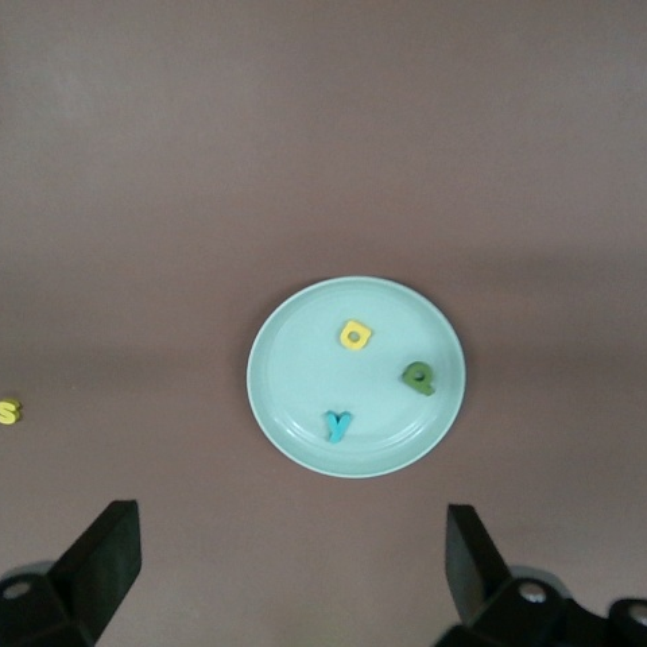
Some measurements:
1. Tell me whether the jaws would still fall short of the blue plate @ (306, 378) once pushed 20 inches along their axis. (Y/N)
N
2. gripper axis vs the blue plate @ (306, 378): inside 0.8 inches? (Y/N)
N
